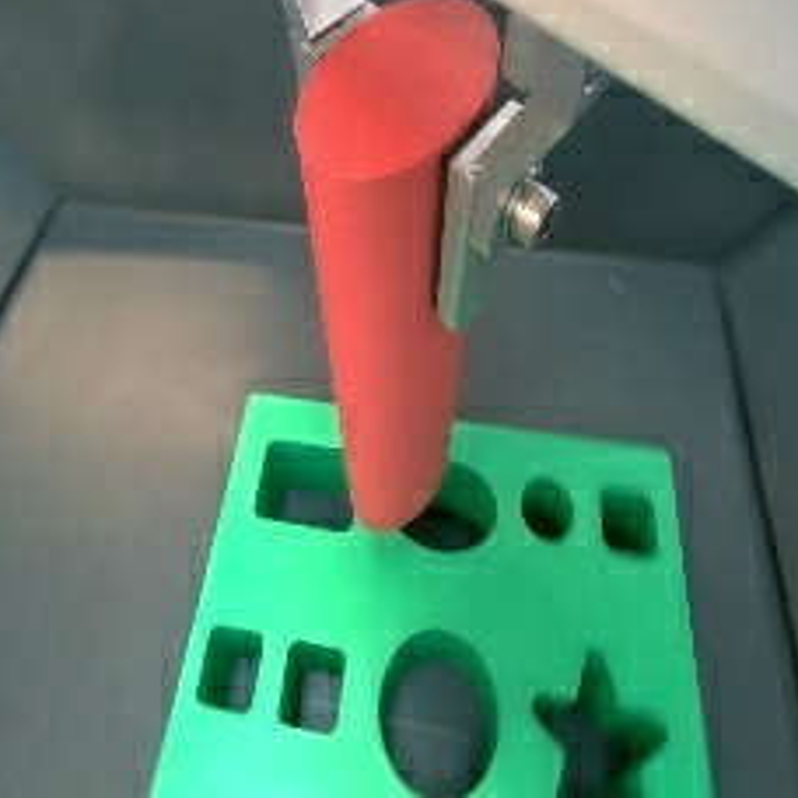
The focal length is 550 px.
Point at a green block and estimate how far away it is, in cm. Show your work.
Pixel: (568, 589)
Edge pixels: (201, 596), (684, 596)
Span in the image = 684 - 201 = 483 px
True span ≈ 23.1 cm
Depth = focal length × true span / span in the image = 550 × 23.1 / 483 = 26.3 cm
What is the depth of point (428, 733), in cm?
27.8
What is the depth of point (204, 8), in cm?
35.7
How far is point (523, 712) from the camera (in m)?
0.238
